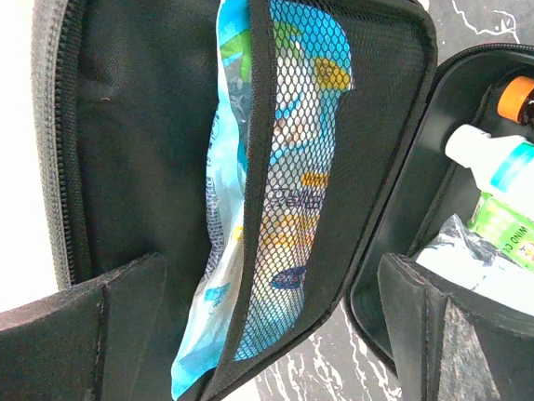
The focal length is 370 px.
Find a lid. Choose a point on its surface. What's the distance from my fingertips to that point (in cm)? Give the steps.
Where the fingertips would meet: pixel (270, 259), depth: about 14.9 cm
Lid: pixel (520, 86), depth: about 24.7 cm
Ahead = object depth - fingertip depth = 24.7 - 14.9 = 9.8 cm
Right of the fingertips: about 16.4 cm
Down from the fingertips: about -10.6 cm
Straight-line distance = sqrt(ahead^2 + right^2 + down^2) = sqrt(9.8^2 + 16.4^2 + (-10.6)^2) = 21.8 cm
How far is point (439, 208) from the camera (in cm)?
32.1
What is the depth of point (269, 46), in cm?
12.3
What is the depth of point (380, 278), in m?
0.146
